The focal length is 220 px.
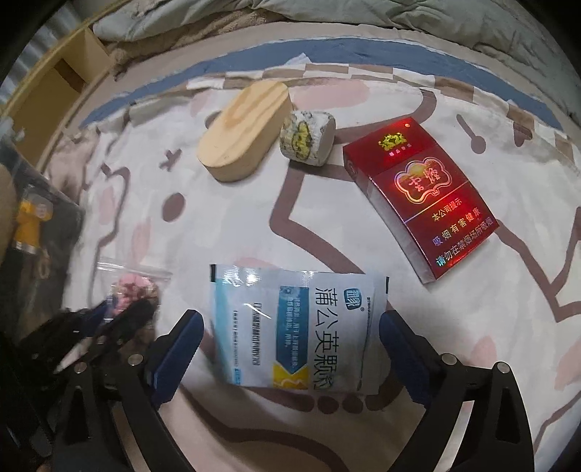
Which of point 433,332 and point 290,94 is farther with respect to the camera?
point 290,94

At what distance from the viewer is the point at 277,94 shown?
13.5cm

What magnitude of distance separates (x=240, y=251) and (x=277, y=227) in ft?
0.086

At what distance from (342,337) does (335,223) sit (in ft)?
0.202

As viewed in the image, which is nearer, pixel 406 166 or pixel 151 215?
pixel 406 166

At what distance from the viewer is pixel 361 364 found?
10.0 cm

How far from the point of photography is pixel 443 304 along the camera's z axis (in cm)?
9.9

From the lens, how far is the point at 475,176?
11.0 cm

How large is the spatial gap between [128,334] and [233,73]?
0.759 feet

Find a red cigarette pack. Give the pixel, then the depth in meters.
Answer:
(421, 196), 0.096 meters

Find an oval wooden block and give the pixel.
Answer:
[243,130]

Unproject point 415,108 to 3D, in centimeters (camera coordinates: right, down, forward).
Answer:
(9.2, -10.5, 12.3)

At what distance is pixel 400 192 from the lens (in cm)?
10.0

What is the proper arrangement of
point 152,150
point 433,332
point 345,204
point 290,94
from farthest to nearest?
point 152,150 > point 290,94 > point 345,204 > point 433,332

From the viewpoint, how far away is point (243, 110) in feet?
0.444

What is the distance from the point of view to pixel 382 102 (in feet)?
0.426

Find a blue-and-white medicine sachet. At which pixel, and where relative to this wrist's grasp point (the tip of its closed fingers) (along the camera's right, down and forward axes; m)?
(291, 326), offset (-0.002, 0.001, -0.024)

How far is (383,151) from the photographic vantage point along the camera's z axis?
4.18 inches

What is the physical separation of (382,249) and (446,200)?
0.045 metres

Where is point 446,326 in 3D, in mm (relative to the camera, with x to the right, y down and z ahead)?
(84, 42, 95)

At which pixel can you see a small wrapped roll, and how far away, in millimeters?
(306, 138), 111 millimeters

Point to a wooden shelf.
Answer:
(61,72)
